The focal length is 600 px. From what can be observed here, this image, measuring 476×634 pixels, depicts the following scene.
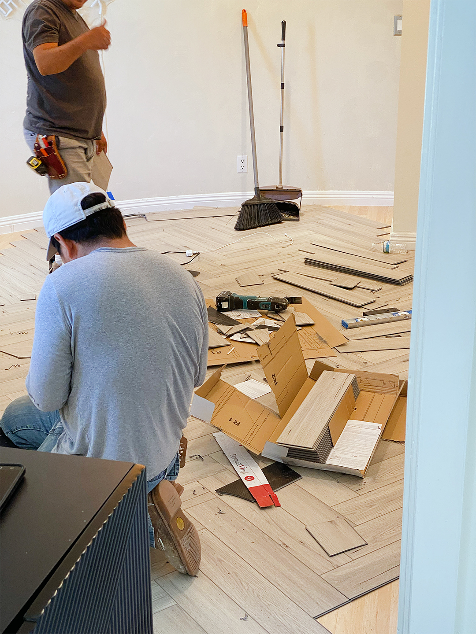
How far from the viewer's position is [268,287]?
3359mm

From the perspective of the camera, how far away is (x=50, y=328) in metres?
1.23

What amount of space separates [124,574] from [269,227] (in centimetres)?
397

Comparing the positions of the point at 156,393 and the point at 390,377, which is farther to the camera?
the point at 390,377

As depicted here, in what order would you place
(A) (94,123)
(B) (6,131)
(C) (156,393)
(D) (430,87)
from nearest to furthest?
(D) (430,87)
(C) (156,393)
(A) (94,123)
(B) (6,131)

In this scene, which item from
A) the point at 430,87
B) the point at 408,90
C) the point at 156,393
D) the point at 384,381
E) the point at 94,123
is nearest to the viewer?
the point at 430,87

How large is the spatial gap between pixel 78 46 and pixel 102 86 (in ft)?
1.25

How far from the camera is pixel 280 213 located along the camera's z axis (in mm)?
4777

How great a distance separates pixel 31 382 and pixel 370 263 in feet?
9.12

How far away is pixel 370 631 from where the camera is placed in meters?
1.26

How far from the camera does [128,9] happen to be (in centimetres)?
449

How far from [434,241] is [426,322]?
0.10 meters

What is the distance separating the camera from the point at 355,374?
2.13 m

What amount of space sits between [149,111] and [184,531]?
4.06 metres

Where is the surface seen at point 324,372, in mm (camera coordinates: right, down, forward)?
(306, 196, 2121)

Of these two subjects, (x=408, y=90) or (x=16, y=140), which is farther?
(x=16, y=140)

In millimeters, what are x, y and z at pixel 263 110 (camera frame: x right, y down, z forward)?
(212, -1728, 5000)

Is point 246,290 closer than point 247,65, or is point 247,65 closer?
point 246,290

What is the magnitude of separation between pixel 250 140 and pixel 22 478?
4683 millimetres

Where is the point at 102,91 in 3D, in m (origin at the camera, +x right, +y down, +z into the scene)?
(-0.65, -1.08, 2.85)

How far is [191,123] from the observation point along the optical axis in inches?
195

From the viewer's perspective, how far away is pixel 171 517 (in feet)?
4.51

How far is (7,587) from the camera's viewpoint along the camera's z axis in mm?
583
